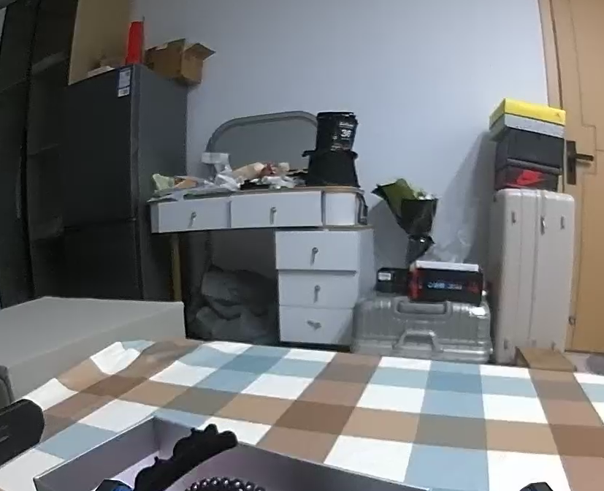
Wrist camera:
- measured depth of the spot at pixel (342, 458): 32 cm
- the spot at pixel (331, 221) distance from viewpoint: 179 cm
- dist the spot at pixel (551, 340) to the spot at pixel (298, 31): 191 cm
- estimated depth of the spot at pixel (431, 50): 203 cm
